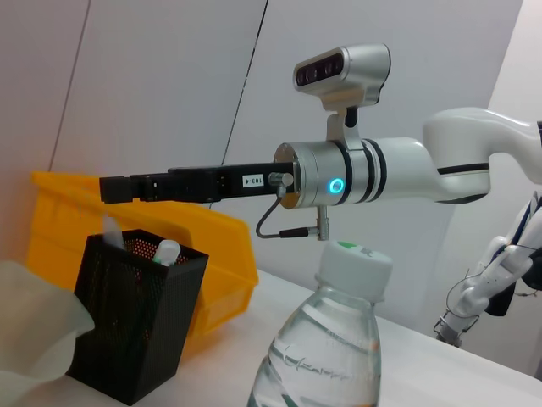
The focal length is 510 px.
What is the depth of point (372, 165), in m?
0.45
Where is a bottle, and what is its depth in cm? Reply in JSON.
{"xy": [320, 362], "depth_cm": 22.2}
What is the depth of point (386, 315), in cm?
84.8
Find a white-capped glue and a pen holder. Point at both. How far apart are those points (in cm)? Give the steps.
White-capped glue: pixel (168, 250), depth ≈ 41.3 cm
Pen holder: pixel (138, 300), depth ≈ 37.9 cm
Difference in the image plane ≈ 3.7 cm
Depth difference = 41.3 - 37.9 = 3.4 cm
Straight-line distance = √(difference in the image plane² + depth difference²) = √(3.7² + 3.4²) = 5.0 cm
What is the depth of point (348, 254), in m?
0.23
